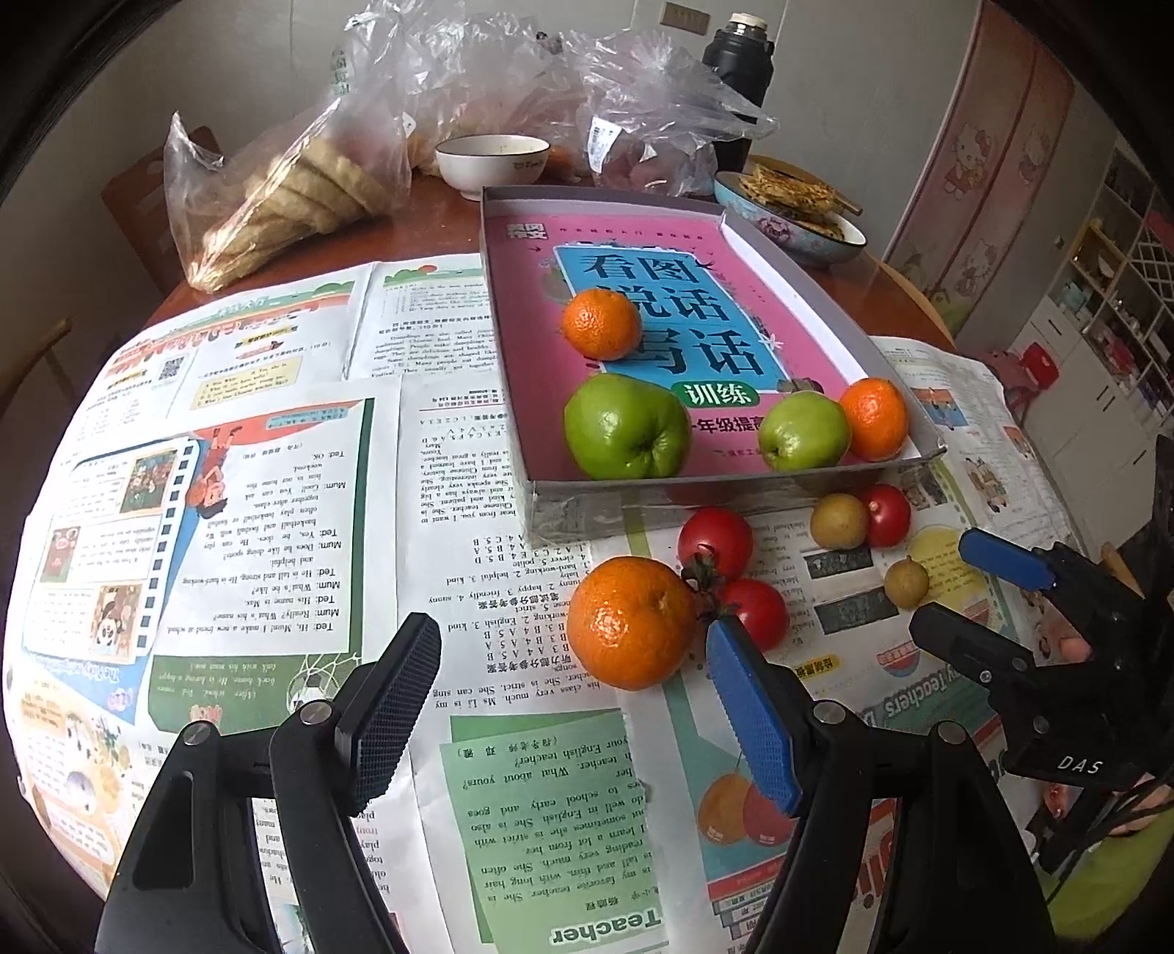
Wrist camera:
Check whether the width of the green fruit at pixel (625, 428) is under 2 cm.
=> no
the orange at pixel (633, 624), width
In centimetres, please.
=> In reality, the orange at pixel (633, 624) is 3.9 cm wide.
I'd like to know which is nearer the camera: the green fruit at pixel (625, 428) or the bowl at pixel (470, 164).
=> Comparing the green fruit at pixel (625, 428) and the bowl at pixel (470, 164), the smaller distance from the camera belongs to the green fruit.
